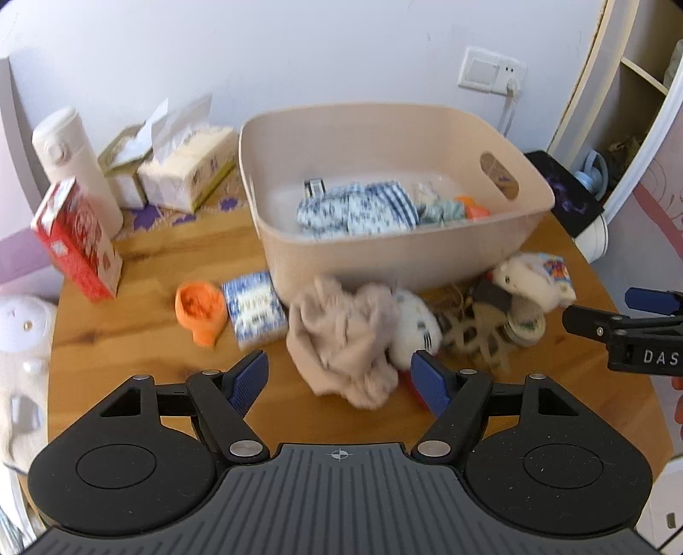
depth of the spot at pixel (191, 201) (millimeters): 346
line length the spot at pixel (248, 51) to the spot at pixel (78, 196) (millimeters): 329
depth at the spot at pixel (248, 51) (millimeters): 369
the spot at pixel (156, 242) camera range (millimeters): 334
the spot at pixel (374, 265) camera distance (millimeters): 238
